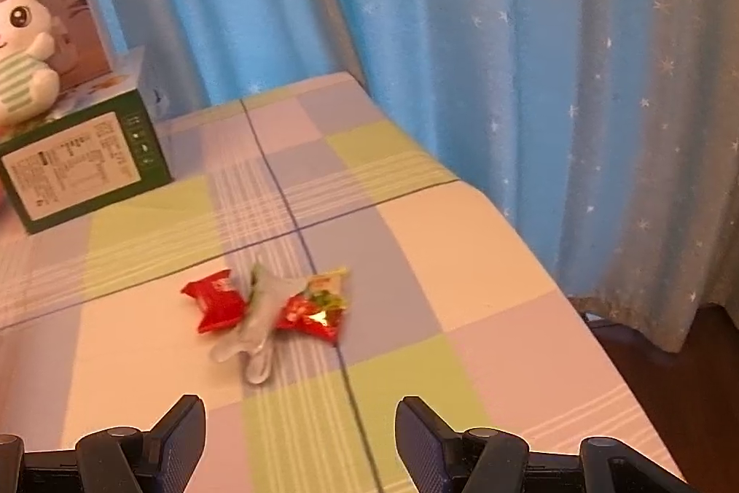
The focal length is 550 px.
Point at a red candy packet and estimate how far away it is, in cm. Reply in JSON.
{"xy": [315, 313], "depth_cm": 40.0}
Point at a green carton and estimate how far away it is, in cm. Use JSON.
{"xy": [92, 152], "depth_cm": 59.8}
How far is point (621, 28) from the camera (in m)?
0.764
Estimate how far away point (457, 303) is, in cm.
39.6
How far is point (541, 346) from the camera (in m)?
0.346
